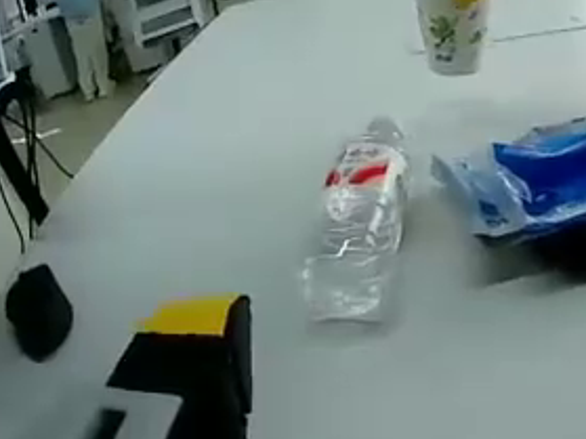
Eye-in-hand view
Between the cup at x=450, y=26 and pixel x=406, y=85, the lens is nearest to the cup at x=450, y=26.
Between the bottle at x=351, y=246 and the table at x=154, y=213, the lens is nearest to the bottle.
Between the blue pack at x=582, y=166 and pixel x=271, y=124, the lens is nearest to the blue pack at x=582, y=166.
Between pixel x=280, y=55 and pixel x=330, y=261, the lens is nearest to pixel x=330, y=261.
